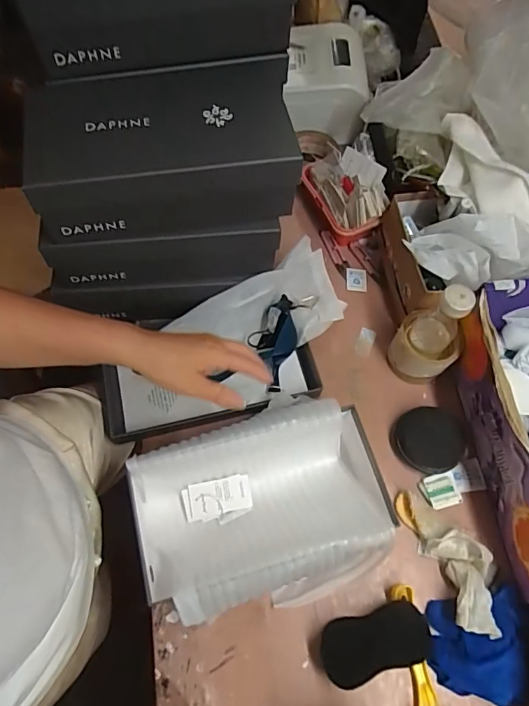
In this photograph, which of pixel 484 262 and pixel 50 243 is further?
pixel 484 262

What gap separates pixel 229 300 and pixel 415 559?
0.428m

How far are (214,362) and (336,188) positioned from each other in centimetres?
43.8

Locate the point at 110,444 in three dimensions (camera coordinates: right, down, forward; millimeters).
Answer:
(-217, 128, 658)

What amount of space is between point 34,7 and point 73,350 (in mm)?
352

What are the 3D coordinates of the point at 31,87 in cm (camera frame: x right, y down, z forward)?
(-25.2, -28.7, 50.7)

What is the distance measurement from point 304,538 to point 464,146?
61.2cm

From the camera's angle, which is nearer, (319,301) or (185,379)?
(185,379)

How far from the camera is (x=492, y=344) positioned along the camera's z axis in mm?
604

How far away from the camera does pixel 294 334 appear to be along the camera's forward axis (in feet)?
2.310

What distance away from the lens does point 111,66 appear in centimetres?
53.4

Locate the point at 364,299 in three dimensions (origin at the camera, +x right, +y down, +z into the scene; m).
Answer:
(0.169, -0.090, 0.787)

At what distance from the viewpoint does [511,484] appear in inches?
23.15

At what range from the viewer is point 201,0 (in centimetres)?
49.9

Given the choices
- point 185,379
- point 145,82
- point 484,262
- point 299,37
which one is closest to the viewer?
point 185,379

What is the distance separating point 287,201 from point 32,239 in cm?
60.3

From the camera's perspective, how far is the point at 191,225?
56.6cm

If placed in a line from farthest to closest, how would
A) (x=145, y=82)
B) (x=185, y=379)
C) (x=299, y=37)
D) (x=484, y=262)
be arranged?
(x=299, y=37) → (x=484, y=262) → (x=145, y=82) → (x=185, y=379)

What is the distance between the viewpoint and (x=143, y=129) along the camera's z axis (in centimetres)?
52.3

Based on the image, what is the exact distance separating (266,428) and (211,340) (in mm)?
157

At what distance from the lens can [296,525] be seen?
565 mm

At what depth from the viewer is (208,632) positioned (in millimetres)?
572

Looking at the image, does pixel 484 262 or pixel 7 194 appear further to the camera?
pixel 7 194
